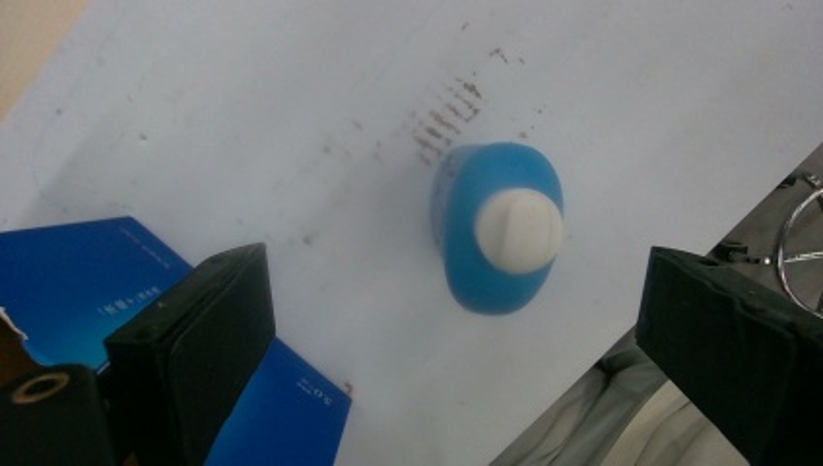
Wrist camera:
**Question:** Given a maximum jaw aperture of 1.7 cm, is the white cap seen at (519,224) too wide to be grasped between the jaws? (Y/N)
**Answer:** Y

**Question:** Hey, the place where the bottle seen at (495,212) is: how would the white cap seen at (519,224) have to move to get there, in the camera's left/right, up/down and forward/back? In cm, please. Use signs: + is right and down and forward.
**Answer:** (-0.7, -0.4, 0.6)

